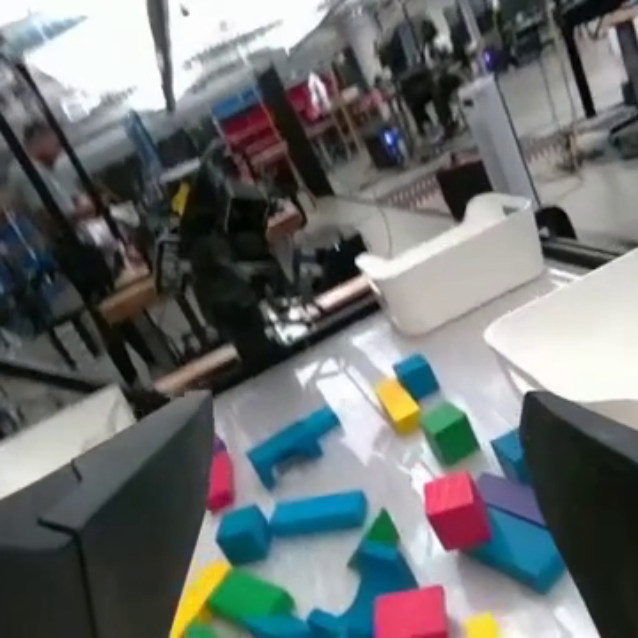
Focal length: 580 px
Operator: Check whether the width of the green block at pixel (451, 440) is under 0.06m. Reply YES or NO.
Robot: YES
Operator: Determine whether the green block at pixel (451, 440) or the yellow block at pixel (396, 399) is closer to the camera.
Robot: the green block
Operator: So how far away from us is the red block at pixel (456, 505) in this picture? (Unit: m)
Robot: approximately 0.327m
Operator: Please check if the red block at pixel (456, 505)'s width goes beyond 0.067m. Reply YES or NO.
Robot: NO
